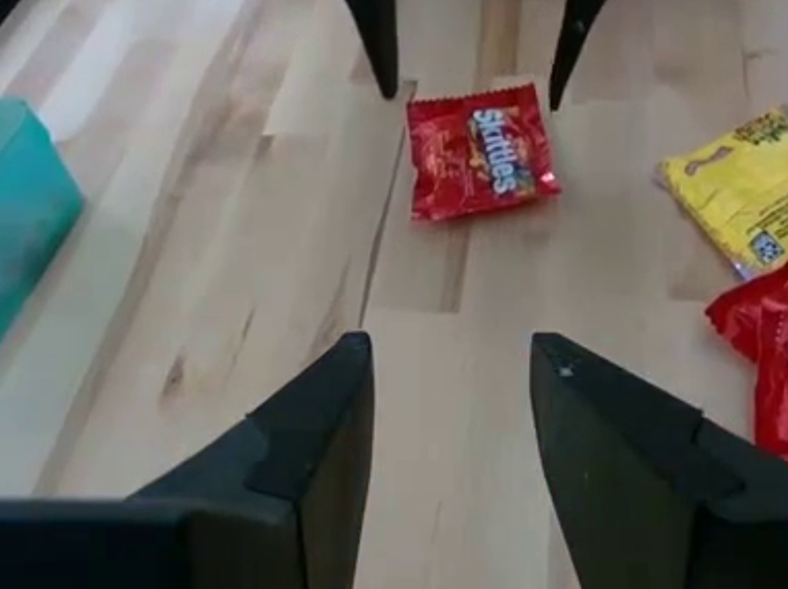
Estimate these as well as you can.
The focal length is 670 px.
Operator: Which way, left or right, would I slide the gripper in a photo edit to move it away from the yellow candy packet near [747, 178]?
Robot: Left.
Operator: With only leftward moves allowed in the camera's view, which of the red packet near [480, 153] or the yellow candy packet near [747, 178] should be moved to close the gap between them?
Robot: The yellow candy packet.
